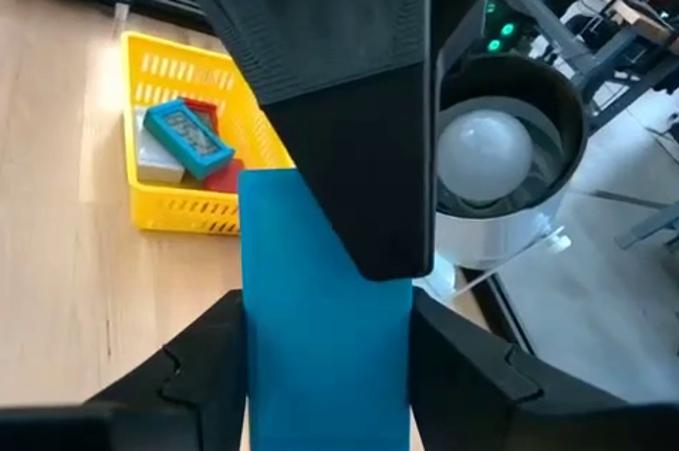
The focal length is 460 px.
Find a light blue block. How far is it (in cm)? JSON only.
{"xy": [326, 315], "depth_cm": 9.4}
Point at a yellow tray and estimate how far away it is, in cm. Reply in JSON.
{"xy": [171, 70], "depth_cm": 36.5}
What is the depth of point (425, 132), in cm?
7.4
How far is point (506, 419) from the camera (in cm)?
6.0
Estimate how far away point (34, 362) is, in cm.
23.3
